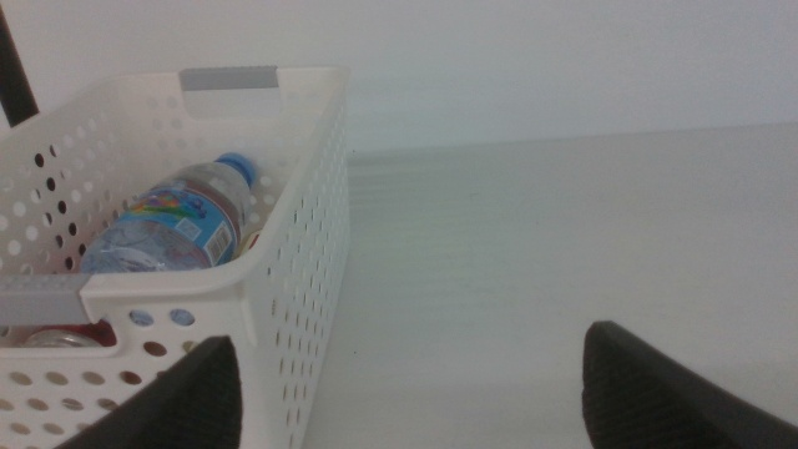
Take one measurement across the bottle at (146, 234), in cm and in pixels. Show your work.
Real span ~ 11.6 cm
Endpoints: (83, 257), (249, 199)
Apparent span = sqrt((249 - 83)**2 + (257 - 199)**2) = 176 px
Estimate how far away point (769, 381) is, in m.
0.316
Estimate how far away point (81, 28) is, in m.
0.579
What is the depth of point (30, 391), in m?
0.224
